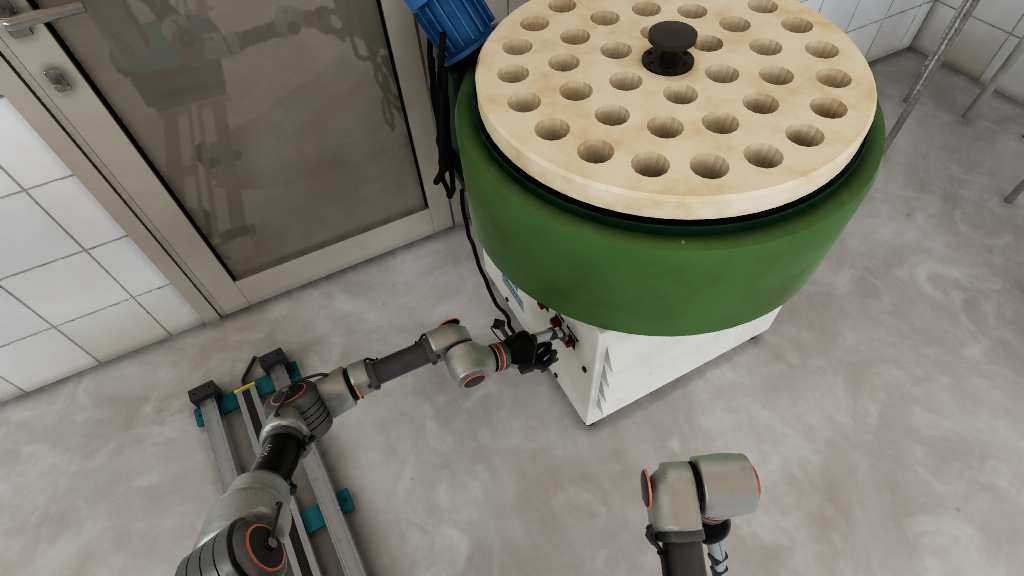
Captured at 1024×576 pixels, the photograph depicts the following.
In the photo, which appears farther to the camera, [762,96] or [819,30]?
[819,30]

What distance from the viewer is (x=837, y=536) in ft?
4.39

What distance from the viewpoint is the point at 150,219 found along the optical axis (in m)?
1.44

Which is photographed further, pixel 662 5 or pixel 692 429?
pixel 692 429

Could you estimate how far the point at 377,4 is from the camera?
132.5cm

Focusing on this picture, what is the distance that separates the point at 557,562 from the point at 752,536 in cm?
47.0

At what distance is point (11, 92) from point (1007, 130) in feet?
10.05

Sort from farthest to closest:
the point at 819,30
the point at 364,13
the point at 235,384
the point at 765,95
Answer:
the point at 235,384 → the point at 364,13 → the point at 819,30 → the point at 765,95

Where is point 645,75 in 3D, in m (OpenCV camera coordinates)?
(0.253, -0.403, 1.068)

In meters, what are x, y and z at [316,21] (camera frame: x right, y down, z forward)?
(-0.449, -0.612, 1.295)

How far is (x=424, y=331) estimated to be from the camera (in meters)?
1.73

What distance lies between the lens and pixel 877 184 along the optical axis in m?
2.01

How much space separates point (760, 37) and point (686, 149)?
0.39 metres

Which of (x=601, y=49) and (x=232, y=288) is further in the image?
(x=232, y=288)

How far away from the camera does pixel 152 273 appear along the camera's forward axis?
1.57 meters

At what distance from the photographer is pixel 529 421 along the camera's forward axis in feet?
5.06

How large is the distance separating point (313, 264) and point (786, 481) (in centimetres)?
149.3

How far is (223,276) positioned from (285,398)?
2.700ft

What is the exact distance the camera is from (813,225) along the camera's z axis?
924mm

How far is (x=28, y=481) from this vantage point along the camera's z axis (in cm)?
150.8

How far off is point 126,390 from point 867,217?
95.38 inches

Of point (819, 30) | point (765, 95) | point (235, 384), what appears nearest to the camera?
point (765, 95)

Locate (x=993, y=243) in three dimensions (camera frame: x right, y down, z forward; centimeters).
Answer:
(156.5, -14.5, 183.2)
